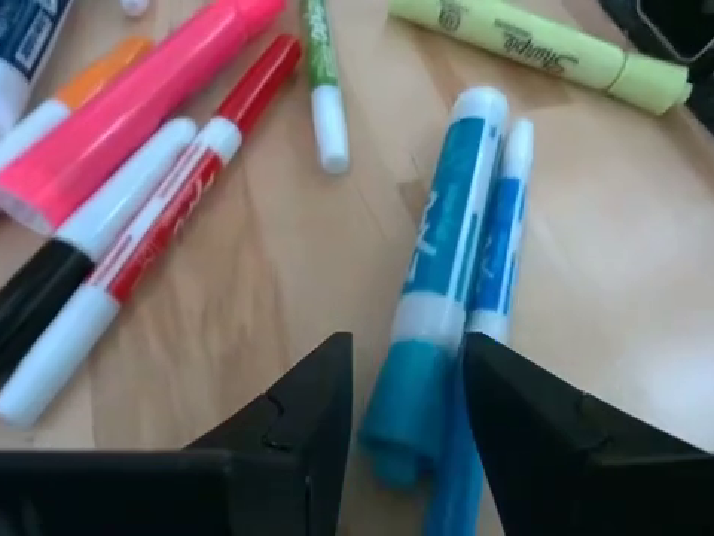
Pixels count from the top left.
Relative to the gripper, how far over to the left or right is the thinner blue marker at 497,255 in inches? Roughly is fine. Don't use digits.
right one inch
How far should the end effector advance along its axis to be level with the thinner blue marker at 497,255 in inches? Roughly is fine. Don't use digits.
one inch
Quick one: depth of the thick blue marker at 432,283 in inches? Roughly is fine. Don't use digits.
five inches
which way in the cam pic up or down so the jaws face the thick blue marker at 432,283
up
